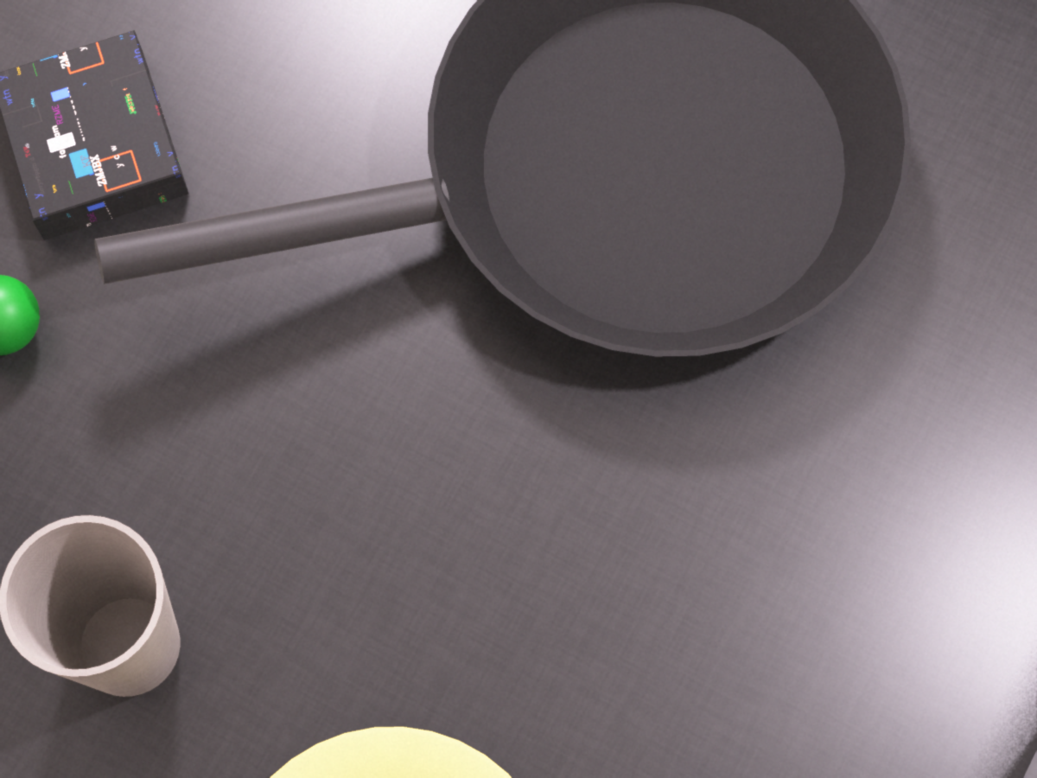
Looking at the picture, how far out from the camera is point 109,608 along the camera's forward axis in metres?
1.016

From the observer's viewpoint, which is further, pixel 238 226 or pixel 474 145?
pixel 474 145

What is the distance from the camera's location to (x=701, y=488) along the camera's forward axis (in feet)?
3.396

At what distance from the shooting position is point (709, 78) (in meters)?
1.101

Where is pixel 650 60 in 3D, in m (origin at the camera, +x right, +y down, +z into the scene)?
(0.069, -0.172, 1.105)

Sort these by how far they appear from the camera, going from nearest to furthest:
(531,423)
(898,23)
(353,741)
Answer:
(353,741) → (531,423) → (898,23)

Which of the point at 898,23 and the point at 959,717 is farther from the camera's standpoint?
the point at 898,23

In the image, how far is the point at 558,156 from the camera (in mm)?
1088

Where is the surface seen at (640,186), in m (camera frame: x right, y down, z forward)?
(0.063, -0.104, 1.082)

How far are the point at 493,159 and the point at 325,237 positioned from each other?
0.362 ft

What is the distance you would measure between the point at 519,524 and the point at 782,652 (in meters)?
0.141

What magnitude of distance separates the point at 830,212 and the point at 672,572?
20.5 centimetres

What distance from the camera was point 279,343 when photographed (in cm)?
106.2

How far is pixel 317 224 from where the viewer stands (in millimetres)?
1023

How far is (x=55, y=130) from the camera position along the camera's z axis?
1071 mm

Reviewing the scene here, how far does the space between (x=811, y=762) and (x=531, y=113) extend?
360 millimetres

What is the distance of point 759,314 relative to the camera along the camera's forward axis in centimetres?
105.2
